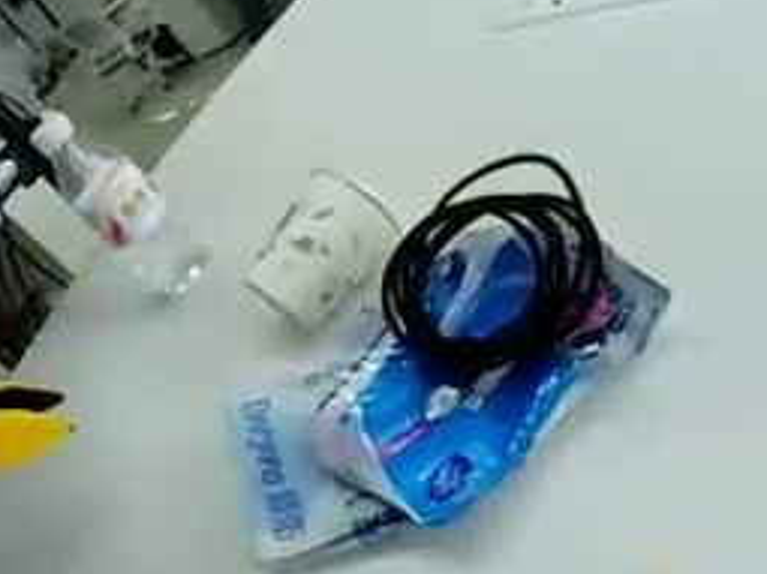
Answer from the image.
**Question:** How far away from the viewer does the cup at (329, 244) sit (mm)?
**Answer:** 352 mm

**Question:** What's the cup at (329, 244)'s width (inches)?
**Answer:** 2.2 in

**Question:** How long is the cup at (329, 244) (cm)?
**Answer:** 8.3 cm

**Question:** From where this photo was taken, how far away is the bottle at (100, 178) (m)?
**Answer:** 0.447 m

